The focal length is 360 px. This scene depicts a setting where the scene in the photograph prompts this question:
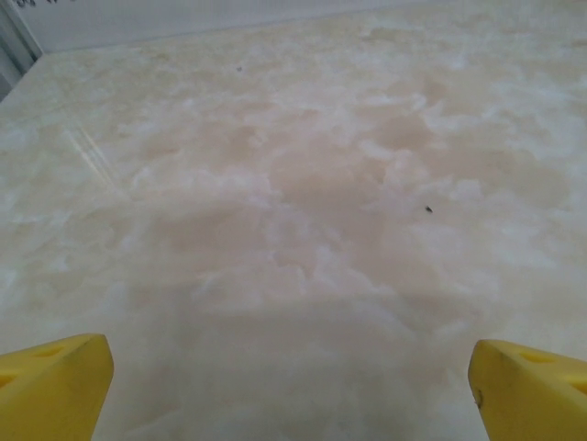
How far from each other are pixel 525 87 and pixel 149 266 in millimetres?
281

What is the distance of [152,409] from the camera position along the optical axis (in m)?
0.15

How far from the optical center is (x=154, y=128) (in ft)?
0.92

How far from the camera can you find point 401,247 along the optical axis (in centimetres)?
18.5

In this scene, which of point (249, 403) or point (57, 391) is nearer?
point (57, 391)

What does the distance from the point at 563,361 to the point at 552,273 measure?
0.11 meters

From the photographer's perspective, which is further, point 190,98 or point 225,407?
point 190,98

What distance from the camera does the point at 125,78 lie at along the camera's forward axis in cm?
34.2

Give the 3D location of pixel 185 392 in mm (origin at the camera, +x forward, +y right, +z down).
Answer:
(153, -43, 72)

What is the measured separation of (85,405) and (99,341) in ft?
0.05

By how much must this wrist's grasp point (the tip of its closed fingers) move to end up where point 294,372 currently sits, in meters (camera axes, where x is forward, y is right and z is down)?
(0.059, 0.002, 0.029)

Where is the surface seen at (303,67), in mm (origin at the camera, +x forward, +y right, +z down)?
(312, 14, -135)

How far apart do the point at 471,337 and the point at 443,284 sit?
0.03 m

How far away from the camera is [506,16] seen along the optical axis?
0.33m

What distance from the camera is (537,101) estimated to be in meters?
0.24

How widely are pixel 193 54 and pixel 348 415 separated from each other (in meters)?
0.34

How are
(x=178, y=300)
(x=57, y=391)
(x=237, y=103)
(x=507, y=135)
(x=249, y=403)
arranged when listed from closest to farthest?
(x=57, y=391), (x=249, y=403), (x=178, y=300), (x=507, y=135), (x=237, y=103)

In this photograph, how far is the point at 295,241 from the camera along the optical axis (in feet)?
0.64

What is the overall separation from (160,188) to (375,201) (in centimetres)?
13.7

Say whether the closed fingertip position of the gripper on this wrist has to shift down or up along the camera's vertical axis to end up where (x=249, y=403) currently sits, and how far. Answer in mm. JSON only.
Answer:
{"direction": "down", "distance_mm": 40}

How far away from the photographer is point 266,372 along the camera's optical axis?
6.09 inches

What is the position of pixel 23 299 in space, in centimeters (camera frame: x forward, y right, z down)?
(19.4, -14.4, 4.1)

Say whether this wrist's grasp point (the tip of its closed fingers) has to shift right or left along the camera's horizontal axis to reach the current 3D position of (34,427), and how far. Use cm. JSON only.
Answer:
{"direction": "left", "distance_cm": 5.0}

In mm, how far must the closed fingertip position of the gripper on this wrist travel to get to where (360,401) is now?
68

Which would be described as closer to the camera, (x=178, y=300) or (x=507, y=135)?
(x=178, y=300)

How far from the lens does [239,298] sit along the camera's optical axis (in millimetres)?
179

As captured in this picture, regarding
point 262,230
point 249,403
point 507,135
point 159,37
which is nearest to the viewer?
point 249,403
